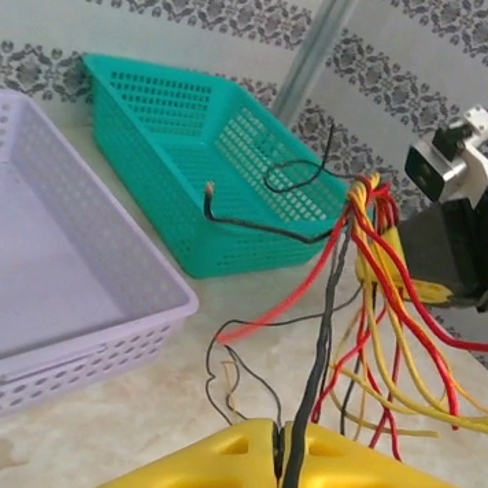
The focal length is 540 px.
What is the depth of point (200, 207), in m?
0.519
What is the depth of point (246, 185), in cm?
80.2
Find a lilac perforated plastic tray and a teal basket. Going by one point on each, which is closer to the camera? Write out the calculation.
Lilac perforated plastic tray: at (7, 288), depth ≈ 46.7 cm
Teal basket: at (178, 130), depth ≈ 81.6 cm
Compare the depths: 46.7 < 81.6
Closer: lilac perforated plastic tray
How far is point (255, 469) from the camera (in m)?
0.073
